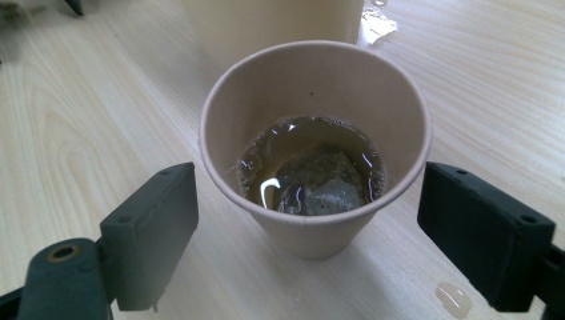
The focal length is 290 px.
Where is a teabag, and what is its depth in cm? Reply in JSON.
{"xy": [320, 190], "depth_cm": 12.2}
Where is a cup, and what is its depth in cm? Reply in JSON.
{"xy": [307, 78], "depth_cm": 12.3}
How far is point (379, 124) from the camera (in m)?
0.118
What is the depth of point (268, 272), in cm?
14.6
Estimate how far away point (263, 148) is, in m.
0.132
